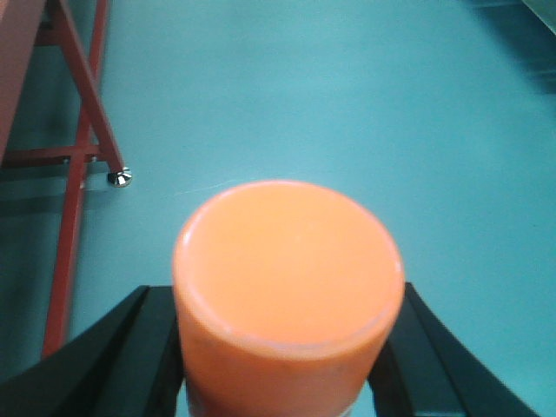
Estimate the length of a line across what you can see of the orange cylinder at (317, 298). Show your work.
Real size: about 4.9 cm
Edges: (175, 298), (402, 298)
Size in pixels = 402 - 175 = 227 px
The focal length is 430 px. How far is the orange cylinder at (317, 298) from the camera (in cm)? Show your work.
Distance from the camera = focal length * real size / size in pixels = 430 * 4.9 / 227 = 9.3 cm
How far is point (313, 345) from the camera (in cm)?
8.5
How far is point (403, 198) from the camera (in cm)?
138.2
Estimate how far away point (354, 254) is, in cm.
10.0
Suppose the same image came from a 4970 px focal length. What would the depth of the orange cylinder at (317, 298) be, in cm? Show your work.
Distance from the camera = focal length * real size / size in pixels = 4970 * 4.9 / 227 = 107.3 cm
